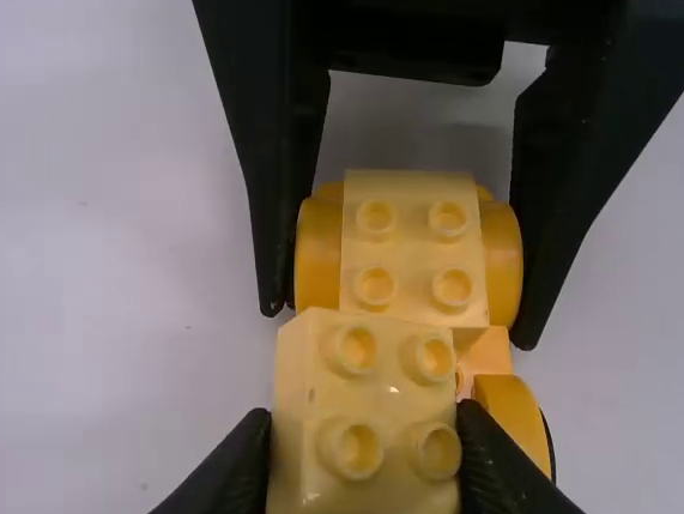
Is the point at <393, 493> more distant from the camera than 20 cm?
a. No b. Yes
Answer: a. No
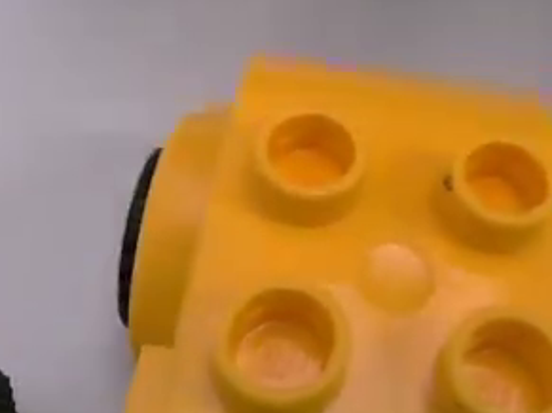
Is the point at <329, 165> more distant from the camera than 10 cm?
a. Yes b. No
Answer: b. No
